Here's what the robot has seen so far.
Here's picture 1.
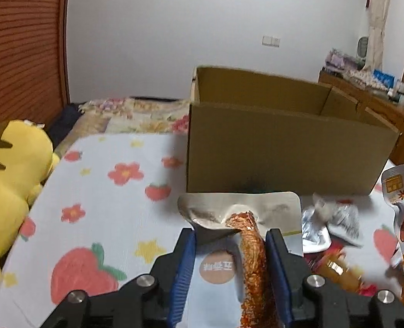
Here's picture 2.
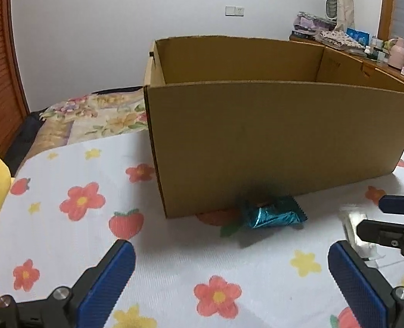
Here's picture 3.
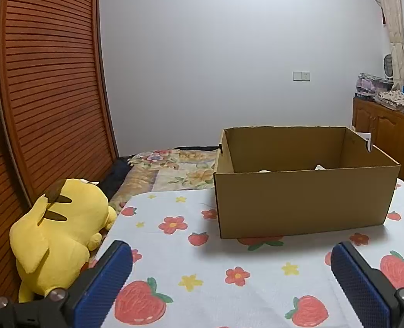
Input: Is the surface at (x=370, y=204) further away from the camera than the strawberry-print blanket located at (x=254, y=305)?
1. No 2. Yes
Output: 2.
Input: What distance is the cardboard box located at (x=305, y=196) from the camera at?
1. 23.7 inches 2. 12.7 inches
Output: 2.
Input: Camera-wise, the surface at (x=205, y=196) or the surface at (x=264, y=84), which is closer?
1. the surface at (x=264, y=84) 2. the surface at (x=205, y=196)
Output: 2.
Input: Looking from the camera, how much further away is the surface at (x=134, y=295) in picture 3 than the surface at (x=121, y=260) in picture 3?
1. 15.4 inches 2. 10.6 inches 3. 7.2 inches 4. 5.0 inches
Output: 3.
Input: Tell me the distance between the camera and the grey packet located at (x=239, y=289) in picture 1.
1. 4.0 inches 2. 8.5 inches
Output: 1.
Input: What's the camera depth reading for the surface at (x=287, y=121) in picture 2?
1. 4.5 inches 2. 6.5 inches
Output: 2.
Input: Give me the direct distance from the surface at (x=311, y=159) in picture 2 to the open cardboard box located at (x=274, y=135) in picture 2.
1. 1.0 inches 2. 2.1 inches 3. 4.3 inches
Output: 2.
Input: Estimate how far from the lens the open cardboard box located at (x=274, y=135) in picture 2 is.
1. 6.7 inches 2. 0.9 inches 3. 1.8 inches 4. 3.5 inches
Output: 1.
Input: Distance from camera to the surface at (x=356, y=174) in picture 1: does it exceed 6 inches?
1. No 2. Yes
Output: 2.
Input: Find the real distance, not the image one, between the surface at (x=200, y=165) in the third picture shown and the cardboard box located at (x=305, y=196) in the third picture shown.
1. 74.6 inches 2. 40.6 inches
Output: 2.
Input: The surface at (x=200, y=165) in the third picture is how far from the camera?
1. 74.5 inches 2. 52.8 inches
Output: 2.
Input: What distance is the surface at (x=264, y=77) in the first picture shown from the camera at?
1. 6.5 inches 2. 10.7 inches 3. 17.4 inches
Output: 3.
